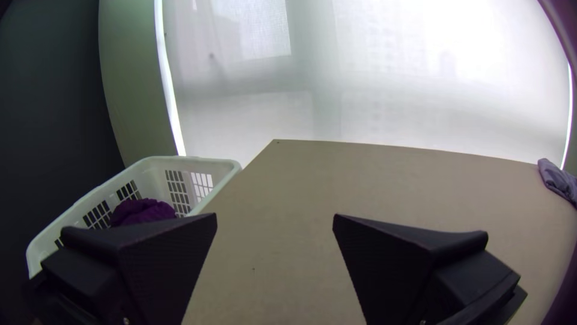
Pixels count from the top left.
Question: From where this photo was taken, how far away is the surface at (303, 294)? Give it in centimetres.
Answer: Depth: 18.0 cm.

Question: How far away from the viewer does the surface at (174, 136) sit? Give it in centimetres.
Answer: It's about 77.1 cm away.

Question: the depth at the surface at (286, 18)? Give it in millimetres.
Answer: Roughly 466 mm.

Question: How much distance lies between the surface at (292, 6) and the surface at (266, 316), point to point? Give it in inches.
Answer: Somewhere around 25.6 in.

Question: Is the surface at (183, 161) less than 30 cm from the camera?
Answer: Nope.

